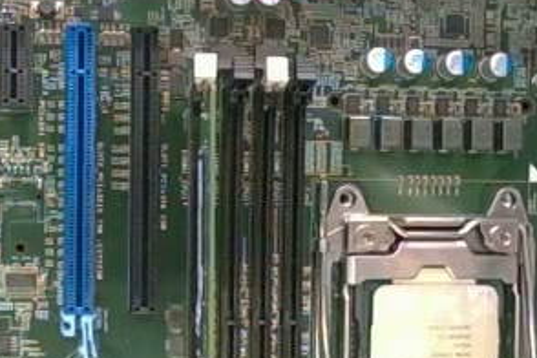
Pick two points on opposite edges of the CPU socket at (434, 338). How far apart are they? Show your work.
Physical size: about 7.7 cm
Opposite edges: (316, 338), (536, 338)
Apparent size = 536 - 316 = 220 px
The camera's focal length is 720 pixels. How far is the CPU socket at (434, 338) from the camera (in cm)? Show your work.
Depth = focal length * physical size / apparent size = 720 * 7.7 / 220 = 25.2 cm
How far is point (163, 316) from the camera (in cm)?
23.6
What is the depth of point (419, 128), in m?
0.235
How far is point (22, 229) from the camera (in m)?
0.232
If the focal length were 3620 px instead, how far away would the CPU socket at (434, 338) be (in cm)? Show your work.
Depth = focal length * physical size / apparent size = 3620 * 7.7 / 220 = 126.7 cm
